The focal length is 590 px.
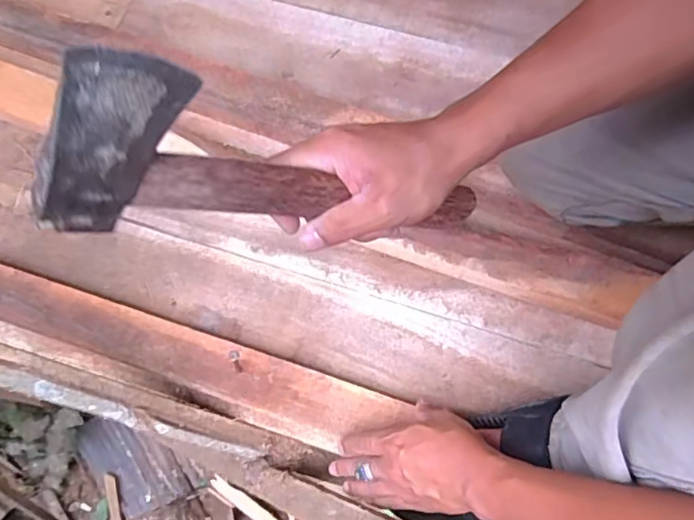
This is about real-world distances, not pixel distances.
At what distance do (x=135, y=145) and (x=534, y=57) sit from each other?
0.244 meters

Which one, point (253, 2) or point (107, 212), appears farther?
point (253, 2)

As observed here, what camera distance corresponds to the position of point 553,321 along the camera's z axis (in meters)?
0.653

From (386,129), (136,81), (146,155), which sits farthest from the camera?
(386,129)

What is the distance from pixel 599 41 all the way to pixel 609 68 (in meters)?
0.017

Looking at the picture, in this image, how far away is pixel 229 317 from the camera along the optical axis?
666 millimetres

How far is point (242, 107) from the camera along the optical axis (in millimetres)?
713

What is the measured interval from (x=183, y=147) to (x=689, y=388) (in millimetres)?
618

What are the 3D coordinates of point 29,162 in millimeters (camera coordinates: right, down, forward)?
(-395, -122, 747)

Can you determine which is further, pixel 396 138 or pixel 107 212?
pixel 396 138

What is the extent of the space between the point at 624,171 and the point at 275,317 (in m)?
0.386

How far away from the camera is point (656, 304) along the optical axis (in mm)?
241

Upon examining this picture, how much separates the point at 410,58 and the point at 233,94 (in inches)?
9.25

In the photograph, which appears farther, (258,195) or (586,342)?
(586,342)

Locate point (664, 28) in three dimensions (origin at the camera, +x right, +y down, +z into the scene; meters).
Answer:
(0.195, -0.143, 0.357)

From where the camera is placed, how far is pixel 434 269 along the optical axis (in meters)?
0.678

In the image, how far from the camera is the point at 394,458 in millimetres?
498

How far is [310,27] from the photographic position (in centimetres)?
79.2

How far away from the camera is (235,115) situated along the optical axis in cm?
72.0

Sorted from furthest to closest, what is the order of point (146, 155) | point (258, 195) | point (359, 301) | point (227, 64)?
point (227, 64)
point (359, 301)
point (258, 195)
point (146, 155)

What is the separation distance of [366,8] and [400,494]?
62.3cm

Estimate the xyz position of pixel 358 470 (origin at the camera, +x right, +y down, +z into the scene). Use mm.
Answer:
(11, 189, 525)

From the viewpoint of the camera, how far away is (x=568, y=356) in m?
0.636
